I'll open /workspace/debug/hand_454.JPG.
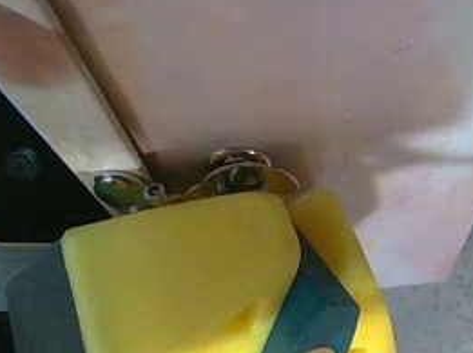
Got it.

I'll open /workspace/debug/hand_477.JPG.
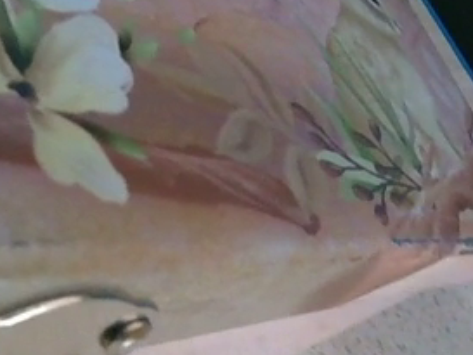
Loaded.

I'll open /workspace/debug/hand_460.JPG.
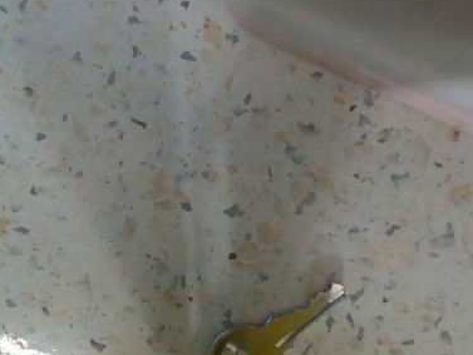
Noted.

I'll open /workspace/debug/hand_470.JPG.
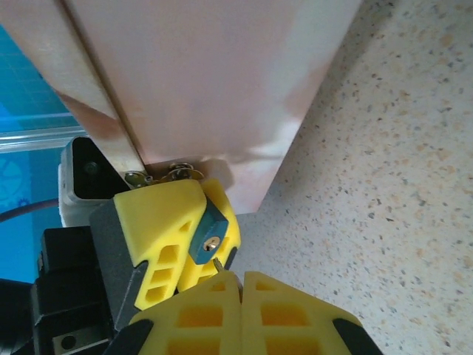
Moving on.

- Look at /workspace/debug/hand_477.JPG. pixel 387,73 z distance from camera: 5 inches
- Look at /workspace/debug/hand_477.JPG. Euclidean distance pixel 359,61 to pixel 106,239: 3 inches
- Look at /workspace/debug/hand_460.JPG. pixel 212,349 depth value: 4 inches
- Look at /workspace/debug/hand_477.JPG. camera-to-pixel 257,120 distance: 3 inches
